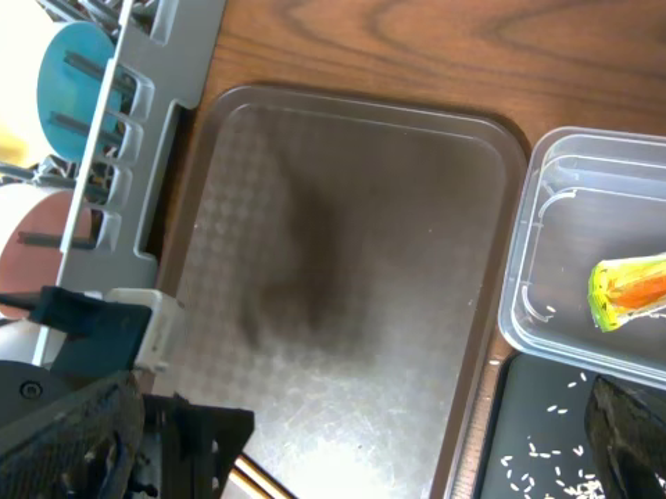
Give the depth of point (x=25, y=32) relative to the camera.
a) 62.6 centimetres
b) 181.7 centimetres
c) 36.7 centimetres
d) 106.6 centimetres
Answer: c
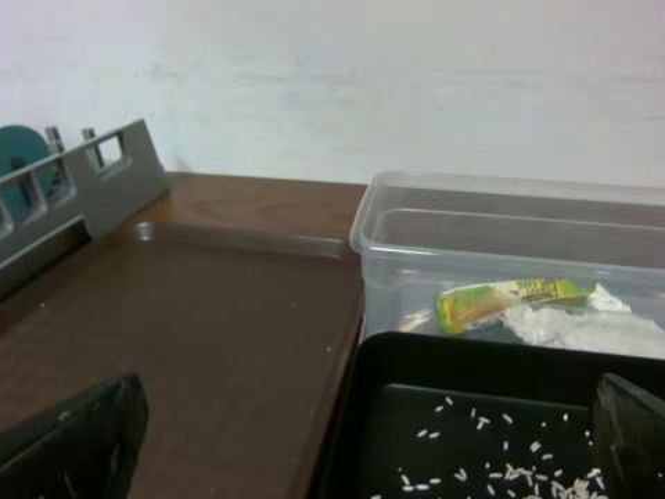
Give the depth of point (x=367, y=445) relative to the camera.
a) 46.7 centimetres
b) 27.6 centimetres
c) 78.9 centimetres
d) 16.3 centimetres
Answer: b
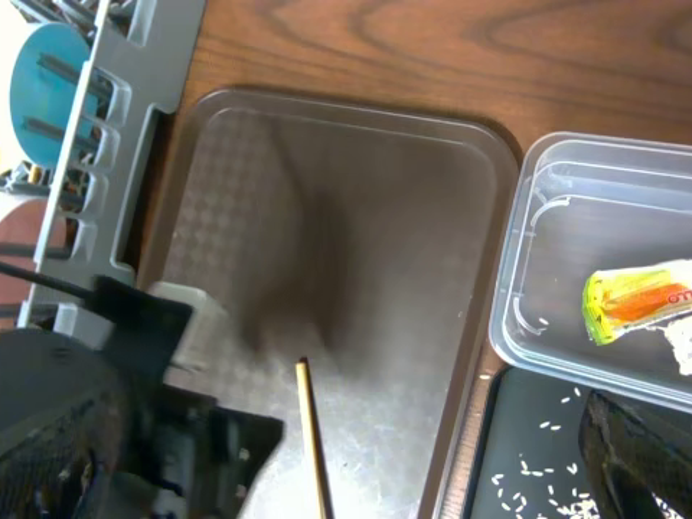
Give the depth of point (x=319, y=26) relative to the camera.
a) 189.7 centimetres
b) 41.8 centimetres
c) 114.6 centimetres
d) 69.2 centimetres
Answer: b
